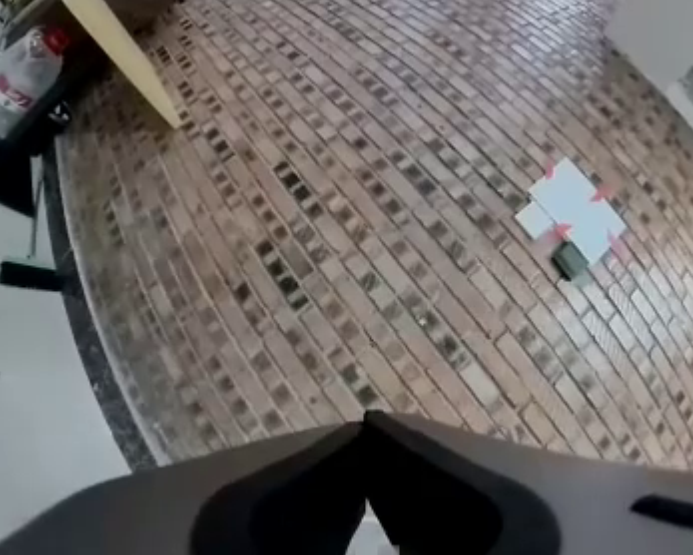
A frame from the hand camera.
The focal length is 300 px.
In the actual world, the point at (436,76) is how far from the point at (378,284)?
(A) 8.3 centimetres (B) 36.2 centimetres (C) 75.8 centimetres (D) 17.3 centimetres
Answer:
C
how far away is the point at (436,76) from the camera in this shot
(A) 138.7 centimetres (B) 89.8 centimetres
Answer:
B
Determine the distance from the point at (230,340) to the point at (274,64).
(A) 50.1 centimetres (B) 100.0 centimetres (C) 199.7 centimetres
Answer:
B
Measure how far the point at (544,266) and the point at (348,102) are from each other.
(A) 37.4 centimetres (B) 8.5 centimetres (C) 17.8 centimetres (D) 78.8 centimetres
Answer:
D
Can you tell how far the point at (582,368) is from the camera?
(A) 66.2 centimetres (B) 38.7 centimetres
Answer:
A
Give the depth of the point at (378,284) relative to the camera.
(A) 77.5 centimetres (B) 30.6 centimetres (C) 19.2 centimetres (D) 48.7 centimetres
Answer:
A
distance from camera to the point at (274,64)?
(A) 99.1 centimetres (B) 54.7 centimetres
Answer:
A
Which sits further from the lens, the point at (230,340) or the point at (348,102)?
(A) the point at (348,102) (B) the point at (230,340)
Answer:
A
